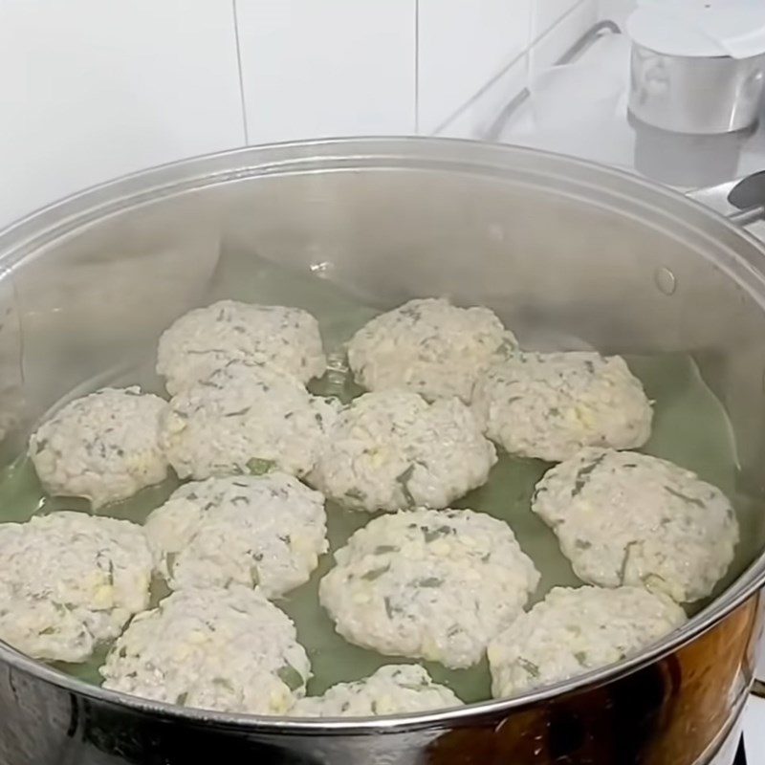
distance camera the steamed meatball @ (428, 349)
In centimeters, please. Format: JSON

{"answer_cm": 70.1}

Depth-wise, the spot at (366, 177) or the white meatball patty @ (428, 585): which comes first? Format: JSON

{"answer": "white meatball patty @ (428, 585)"}

How far off is the spot at (131, 109) from whoever took this picture? In centimeters, please. Format: JSON

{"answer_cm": 65.0}

Need depth of the spot at (384, 122) from the camera. In centimeters, please. Format: JSON

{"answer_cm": 80.0}

How much distance separates the camera from the spot at (152, 246)? In centimeters, please. Format: JSON

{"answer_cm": 68.3}

